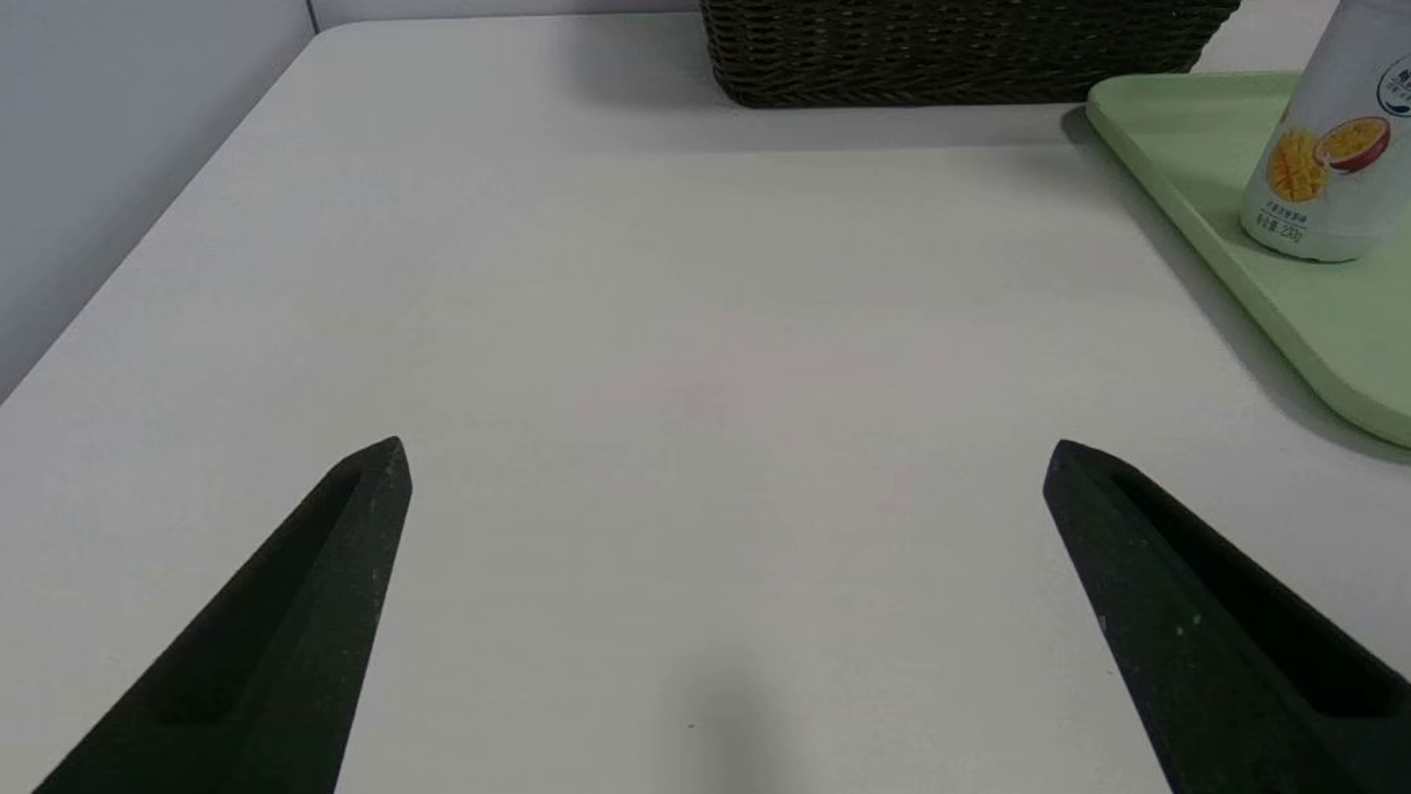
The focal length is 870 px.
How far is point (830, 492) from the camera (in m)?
0.244
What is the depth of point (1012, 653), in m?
0.204
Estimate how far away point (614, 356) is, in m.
0.292
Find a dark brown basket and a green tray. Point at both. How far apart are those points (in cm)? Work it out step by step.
Dark brown basket: pixel (803, 51), depth ~ 41.3 cm
Green tray: pixel (1387, 323), depth ~ 29.0 cm
Offset in the image plane ~ 23.5 cm
Depth offset = 41.3 - 29.0 = 12.3 cm
Straight-line distance = sqrt(offset in the image plane**2 + depth offset**2) = sqrt(23.5**2 + 12.3**2) = 26.5 cm
